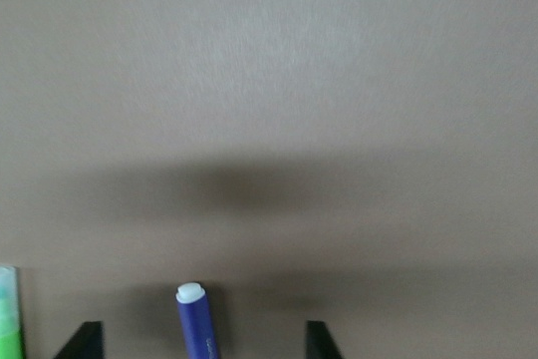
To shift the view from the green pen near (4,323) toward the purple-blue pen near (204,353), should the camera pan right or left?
right

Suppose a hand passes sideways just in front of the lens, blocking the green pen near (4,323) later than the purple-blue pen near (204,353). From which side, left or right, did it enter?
right

